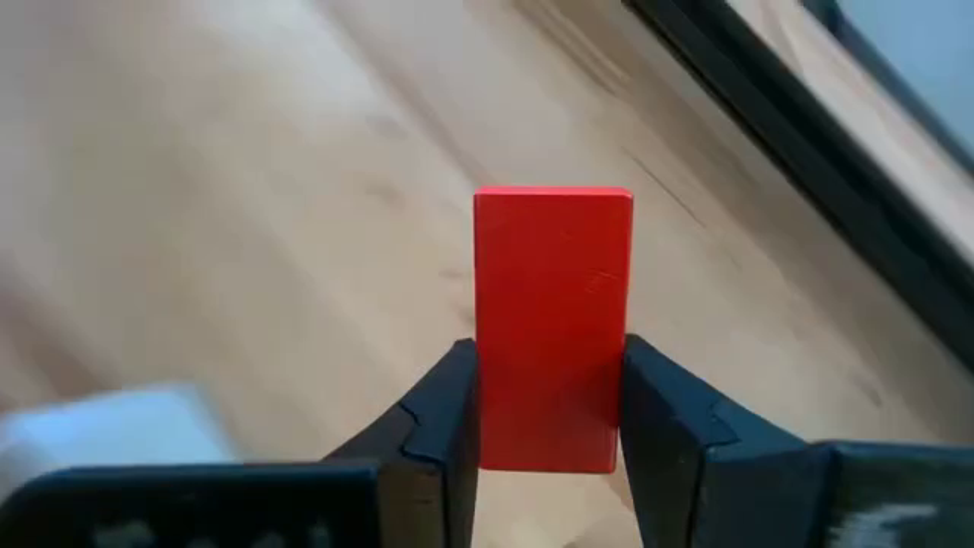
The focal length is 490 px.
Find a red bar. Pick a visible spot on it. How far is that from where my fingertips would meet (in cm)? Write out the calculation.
Where the fingertips would meet: pixel (543, 360), depth ≈ 10.9 cm
Red bar: pixel (553, 233), depth ≈ 9.1 cm
Ahead = object depth - fingertip depth = 9.1 - 10.9 = -1.8 cm
Right of the fingertips ≈ 0.0 cm
Down from the fingertips ≈ -2.6 cm
Distance = √(ahead² + right² + down²) = √((-1.8)² + 0.0² + (-2.6)²) = 3.2 cm
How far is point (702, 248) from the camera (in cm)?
19.7
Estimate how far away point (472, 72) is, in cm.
20.4
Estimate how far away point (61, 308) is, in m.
0.256
